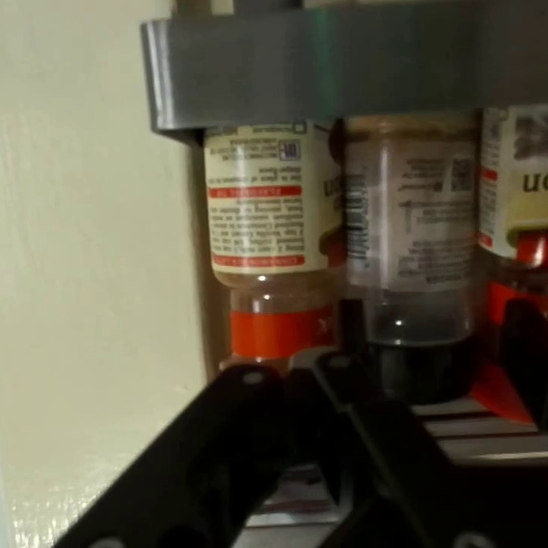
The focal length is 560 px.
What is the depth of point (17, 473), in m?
0.212
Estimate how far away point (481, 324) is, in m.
0.184
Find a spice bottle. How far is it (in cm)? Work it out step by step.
Location: (271, 162)
Edges: (210, 250), (344, 243)
Size in the image = √((344 - 210)² + (250 - 243)²) = 134 px
True size ≈ 4.3 cm
Distance = focal length · true size / size in the image = 560 · 4.3 / 134 = 18.0 cm
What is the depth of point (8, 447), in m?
0.210
